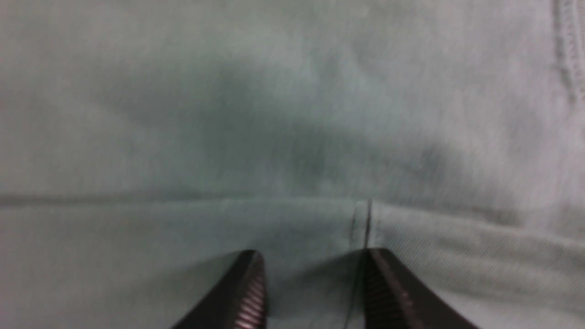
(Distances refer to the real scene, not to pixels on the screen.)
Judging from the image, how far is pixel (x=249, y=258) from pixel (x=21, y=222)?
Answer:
2.7 inches.
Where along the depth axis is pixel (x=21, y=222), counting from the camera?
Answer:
4.7 inches.
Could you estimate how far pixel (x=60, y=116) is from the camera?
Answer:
4.6 inches.
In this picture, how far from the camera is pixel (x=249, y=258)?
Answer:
4.2 inches.
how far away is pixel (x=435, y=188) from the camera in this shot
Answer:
4.7 inches.
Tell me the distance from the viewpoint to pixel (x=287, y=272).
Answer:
4.7 inches.
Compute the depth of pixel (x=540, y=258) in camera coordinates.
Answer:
4.6 inches.
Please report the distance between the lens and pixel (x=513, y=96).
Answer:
4.6 inches.
